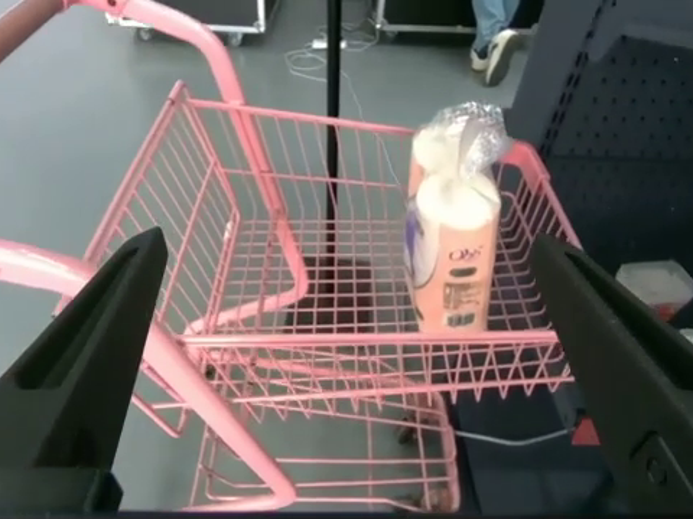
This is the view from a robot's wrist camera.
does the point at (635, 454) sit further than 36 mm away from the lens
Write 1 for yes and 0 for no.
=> 1
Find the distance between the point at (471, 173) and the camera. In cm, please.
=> 43.7 cm
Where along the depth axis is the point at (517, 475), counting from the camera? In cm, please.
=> 92.1 cm
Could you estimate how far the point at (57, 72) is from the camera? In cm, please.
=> 205.0 cm
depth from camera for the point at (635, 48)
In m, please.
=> 0.577 m
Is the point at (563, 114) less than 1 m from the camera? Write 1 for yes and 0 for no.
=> 1
